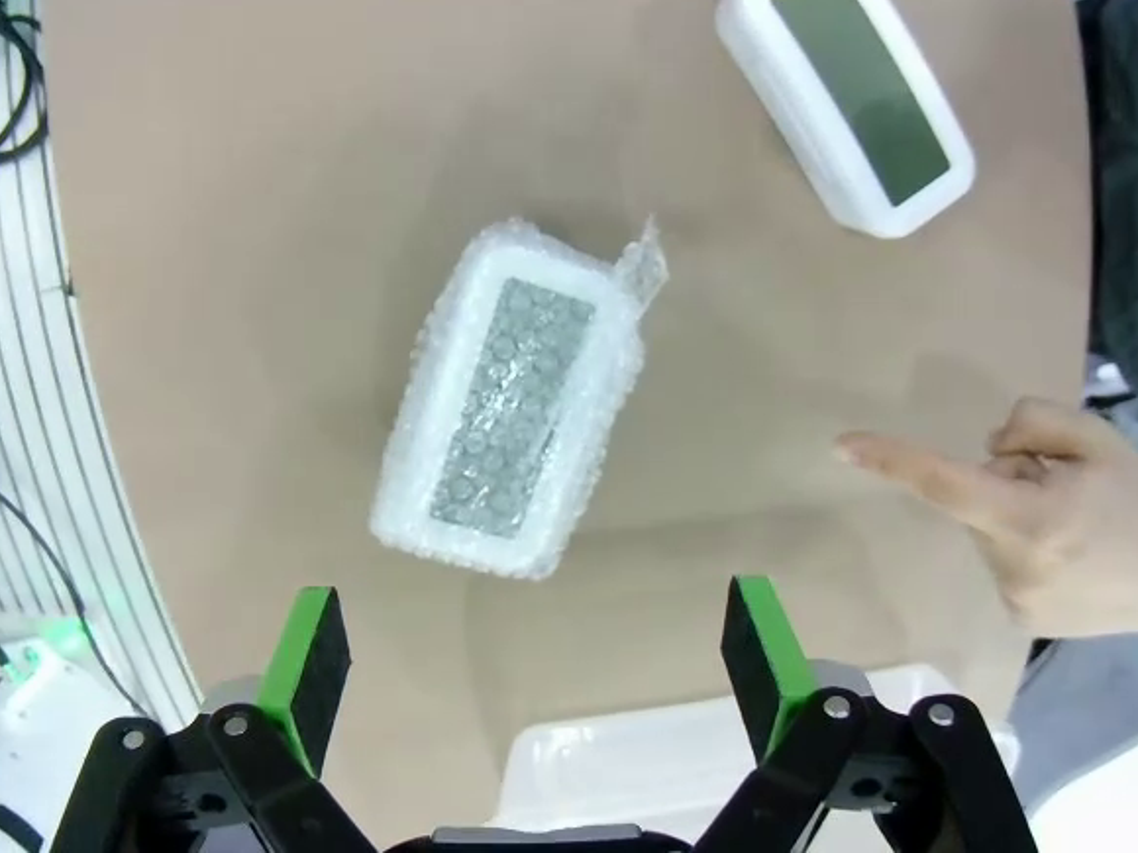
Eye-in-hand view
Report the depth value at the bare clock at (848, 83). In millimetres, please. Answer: 269 millimetres
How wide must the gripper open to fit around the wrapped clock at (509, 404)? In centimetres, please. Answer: 9.0 centimetres
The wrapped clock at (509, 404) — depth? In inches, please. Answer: 11.8 inches
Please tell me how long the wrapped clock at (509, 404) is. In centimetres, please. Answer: 14.5 centimetres
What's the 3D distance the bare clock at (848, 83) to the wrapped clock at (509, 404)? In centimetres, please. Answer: 20.5 centimetres
